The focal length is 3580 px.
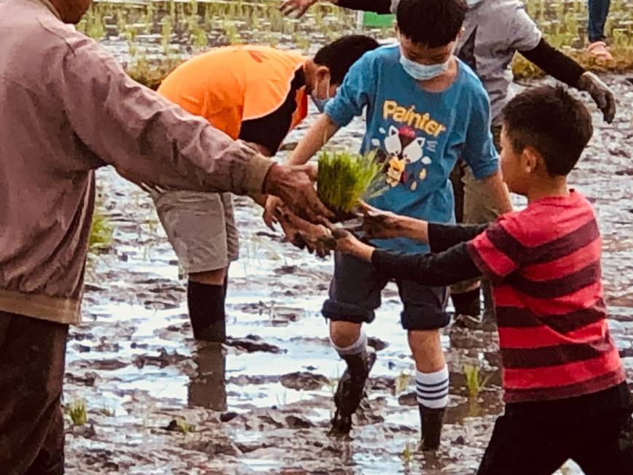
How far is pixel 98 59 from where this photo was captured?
7432 millimetres

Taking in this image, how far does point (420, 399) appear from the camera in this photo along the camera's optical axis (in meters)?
10.2

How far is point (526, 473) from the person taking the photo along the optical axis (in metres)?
7.69

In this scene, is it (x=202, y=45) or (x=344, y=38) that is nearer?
(x=344, y=38)

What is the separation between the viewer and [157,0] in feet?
89.9

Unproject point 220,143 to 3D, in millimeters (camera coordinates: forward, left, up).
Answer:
(7503, 201, 196)

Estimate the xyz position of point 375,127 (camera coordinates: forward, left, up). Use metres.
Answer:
(10.02, -0.17, 0.31)

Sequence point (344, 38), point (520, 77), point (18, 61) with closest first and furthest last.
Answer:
point (18, 61), point (344, 38), point (520, 77)

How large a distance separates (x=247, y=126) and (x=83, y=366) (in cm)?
101

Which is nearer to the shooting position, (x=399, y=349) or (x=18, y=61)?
(x=18, y=61)

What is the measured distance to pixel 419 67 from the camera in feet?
32.4

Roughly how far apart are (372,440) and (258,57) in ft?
5.70

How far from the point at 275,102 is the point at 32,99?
4.01 metres

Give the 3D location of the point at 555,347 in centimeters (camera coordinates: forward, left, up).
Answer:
(756, -50, -23)

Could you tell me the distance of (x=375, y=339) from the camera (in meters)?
12.5

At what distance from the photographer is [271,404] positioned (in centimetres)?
1114

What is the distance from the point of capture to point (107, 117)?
24.3 ft

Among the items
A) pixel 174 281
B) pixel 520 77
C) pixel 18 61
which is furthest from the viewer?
pixel 520 77

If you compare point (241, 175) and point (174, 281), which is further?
point (174, 281)

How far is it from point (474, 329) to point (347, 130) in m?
5.95

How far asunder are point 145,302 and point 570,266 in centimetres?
589

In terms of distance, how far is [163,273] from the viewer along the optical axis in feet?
46.3

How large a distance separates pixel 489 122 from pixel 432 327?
599mm
